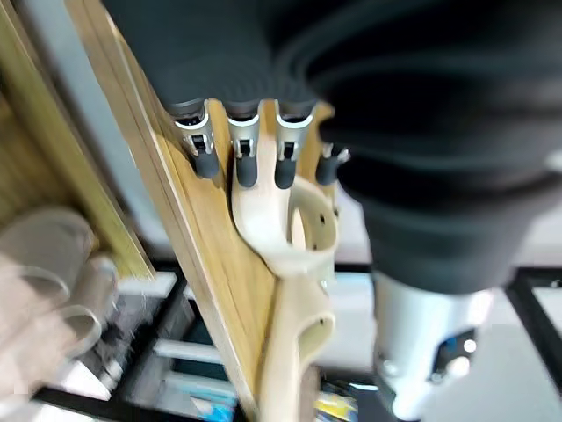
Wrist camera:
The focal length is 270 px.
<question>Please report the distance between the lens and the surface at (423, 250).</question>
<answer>~0.063 m.</answer>
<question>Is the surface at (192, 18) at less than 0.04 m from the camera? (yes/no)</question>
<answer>No.</answer>
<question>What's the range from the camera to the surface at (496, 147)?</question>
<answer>~0.047 m.</answer>
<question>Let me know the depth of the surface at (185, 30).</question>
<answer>~0.064 m.</answer>
